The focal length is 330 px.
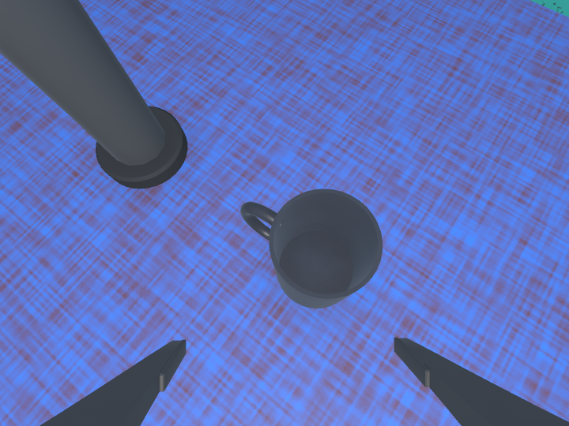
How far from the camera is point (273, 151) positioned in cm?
35.4

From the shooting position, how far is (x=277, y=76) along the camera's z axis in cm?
38.7

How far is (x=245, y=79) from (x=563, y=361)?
413mm

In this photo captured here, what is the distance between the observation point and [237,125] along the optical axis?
0.366 metres

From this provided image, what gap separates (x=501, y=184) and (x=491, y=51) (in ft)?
0.569

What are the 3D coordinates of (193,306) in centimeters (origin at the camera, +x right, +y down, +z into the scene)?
(-8.3, 8.5, 30.2)

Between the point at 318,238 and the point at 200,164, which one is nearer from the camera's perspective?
the point at 318,238

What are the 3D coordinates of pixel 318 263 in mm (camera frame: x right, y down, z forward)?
(32, 47, 309)

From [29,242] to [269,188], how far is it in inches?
9.55

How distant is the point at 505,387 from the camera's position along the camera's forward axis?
275 mm

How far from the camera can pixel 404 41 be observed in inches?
15.76

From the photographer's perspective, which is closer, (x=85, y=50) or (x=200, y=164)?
(x=85, y=50)

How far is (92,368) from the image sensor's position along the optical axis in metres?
0.287

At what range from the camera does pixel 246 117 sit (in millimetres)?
369

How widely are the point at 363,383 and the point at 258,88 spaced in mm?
320

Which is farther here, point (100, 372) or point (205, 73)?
point (205, 73)

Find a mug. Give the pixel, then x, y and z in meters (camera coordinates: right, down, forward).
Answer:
(319,244), at (0.033, 0.030, 0.315)

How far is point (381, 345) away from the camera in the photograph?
28.8 cm
